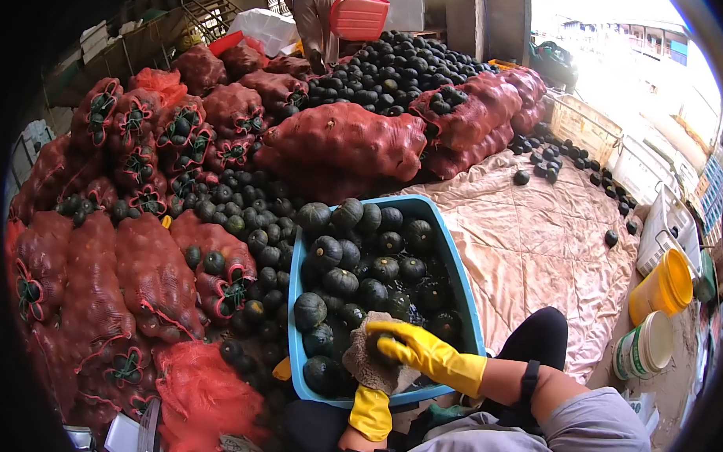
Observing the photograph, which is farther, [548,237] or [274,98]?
[274,98]

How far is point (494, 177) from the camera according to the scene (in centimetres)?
114.9

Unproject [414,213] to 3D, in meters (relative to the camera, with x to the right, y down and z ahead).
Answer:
(0.166, -0.038, 0.743)

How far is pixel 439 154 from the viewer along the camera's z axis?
117.1 centimetres

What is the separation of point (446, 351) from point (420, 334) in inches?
2.38

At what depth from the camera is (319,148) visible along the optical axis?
1048 millimetres

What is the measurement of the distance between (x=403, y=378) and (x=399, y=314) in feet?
0.559

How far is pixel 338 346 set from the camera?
57.6 centimetres

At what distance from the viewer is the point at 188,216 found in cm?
102.3

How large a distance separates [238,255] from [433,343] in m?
0.806

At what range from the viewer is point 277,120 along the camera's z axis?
4.695 feet

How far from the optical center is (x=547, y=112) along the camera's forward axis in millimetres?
1417

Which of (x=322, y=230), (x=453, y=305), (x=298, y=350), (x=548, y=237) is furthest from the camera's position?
(x=548, y=237)

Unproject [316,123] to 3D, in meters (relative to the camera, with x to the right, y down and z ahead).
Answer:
(-0.211, -0.475, 1.040)

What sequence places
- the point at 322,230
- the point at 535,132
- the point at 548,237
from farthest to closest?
the point at 535,132 > the point at 548,237 > the point at 322,230

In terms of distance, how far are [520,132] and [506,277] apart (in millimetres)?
1061

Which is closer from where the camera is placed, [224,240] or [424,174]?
[224,240]

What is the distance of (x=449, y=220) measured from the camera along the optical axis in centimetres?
105.5

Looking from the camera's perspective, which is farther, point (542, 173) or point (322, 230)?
point (542, 173)

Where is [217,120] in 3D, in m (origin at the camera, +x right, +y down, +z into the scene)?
(-0.904, -0.647, 1.205)

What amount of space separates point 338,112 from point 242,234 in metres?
0.716

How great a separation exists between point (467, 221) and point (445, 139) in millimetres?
416

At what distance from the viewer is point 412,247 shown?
0.720 metres
